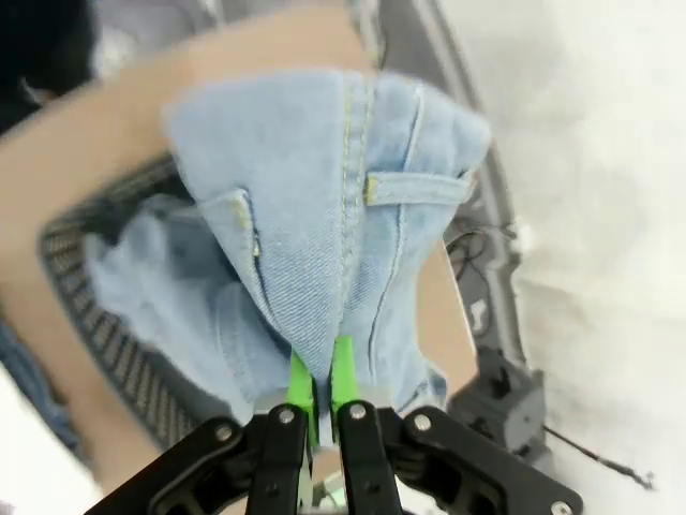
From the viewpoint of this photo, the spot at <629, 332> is 126.7 centimeters away.
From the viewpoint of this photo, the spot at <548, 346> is 173.7 centimeters away.
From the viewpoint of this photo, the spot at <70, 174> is 33.2 centimeters away.
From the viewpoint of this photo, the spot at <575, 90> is 109.3 centimeters away.
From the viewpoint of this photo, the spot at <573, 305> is 150.2 centimeters away.
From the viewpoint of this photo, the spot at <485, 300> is 181.5 centimeters away.
